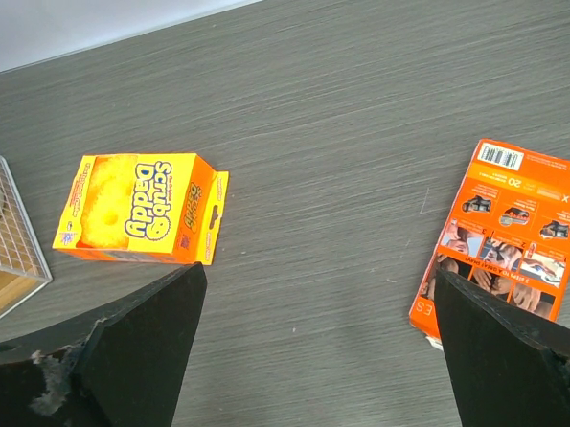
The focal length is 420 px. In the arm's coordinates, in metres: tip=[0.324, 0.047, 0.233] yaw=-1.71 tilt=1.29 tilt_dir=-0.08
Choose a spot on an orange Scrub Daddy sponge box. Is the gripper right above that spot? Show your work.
Orange Scrub Daddy sponge box: pixel (144, 210)
Spot straight below the gripper: (379, 351)
Gap right in the picture ≈ -0.211 m
Gap up in the picture ≈ 0.129 m
Picture right, in the arm's axes = (cos(yaw), sin(yaw)) = (cos(-1.71), sin(-1.71)) = (-0.139, -0.990)
Picture up, in the arm's axes = (-sin(yaw), cos(yaw)) = (0.990, -0.139)
Move = gap right · picture right + gap up · picture up = -0.211 · (-0.139, -0.990) + 0.129 · (0.990, -0.139) = (0.157, 0.191) m
Goal = tip + move = (0.324, 0.047) + (0.157, 0.191) = (0.481, 0.238) m
Length of the move = √(0.157² + 0.191²) = 0.247 m
Lined up (within 0.02 m)? 0.247 ≥ 0.02, so no
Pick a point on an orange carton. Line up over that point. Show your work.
Orange carton: pixel (521, 205)
Spot straight below the gripper: (379, 351)
Gap right in the picture ≈ 0.126 m
Gap up in the picture ≈ 0.111 m
Picture right, in the arm's axes = (cos(yaw), sin(yaw)) = (cos(-1.71), sin(-1.71)) = (-0.139, -0.990)
Picture up, in the arm's axes = (-sin(yaw), cos(yaw)) = (0.990, -0.139)
Move = gap right · picture right + gap up · picture up = 0.126 · (-0.139, -0.990) + 0.111 · (0.990, -0.139) = (0.092, -0.140) m
Goal = tip + move = (0.324, 0.047) + (0.092, -0.140) = (0.416, -0.093) m
Length of the move = √(0.092² + (-0.140)²) = 0.168 m
Lined up before the move (within 0.02 m)? 0.168 ≥ 0.02, so no
